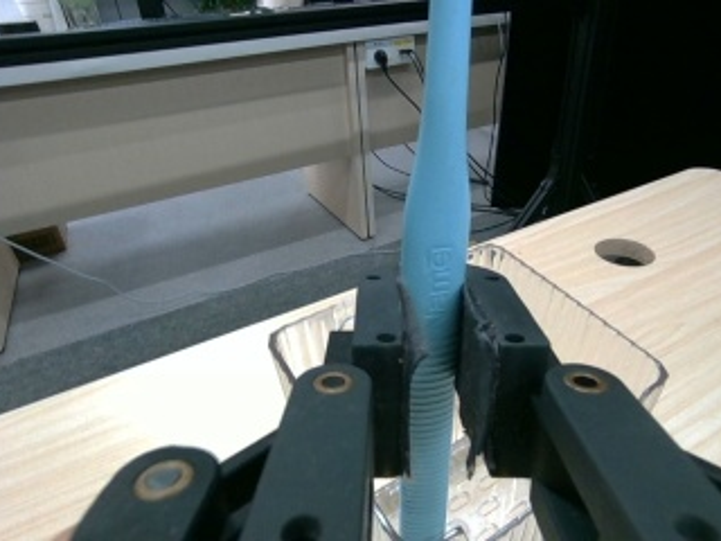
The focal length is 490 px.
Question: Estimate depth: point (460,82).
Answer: 8.2 cm

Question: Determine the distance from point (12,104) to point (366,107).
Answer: 93.2 cm

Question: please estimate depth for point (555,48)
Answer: 125.0 cm

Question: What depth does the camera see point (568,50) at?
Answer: 124.4 cm

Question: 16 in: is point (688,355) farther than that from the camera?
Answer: no

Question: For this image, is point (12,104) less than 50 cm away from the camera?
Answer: no

